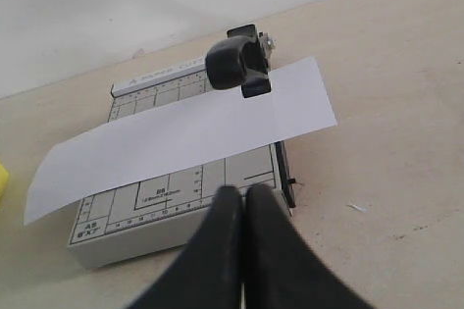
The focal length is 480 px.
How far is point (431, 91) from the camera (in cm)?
44.3
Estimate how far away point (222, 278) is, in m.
0.077
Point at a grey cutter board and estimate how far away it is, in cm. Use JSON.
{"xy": [147, 216], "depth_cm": 38.1}
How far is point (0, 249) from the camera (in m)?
0.466
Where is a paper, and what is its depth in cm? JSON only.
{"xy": [213, 126], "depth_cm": 44.7}
